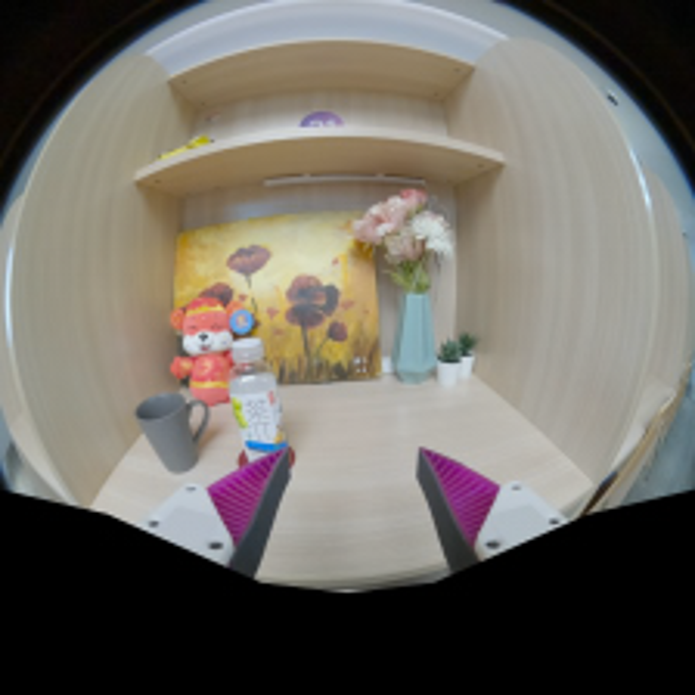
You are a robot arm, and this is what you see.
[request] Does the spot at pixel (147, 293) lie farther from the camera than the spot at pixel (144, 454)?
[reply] Yes.
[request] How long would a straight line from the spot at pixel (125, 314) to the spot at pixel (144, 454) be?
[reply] 10.2in.
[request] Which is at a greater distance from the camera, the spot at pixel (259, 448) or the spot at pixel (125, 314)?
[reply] The spot at pixel (125, 314).
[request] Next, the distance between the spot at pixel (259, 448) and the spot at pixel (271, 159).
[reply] 20.4in.
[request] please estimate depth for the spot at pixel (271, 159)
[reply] 16.9in.
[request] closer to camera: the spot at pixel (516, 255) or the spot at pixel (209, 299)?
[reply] The spot at pixel (516, 255).
